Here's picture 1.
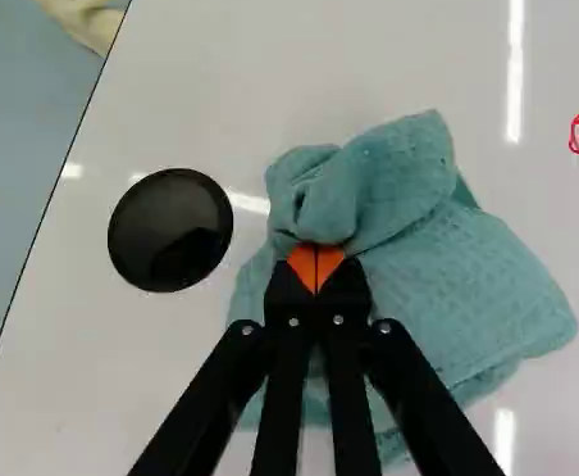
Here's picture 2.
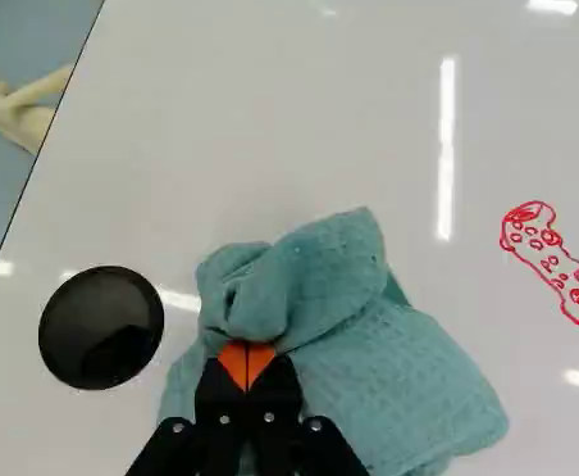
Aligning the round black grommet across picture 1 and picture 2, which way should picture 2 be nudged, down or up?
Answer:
up
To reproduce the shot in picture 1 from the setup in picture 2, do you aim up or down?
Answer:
down
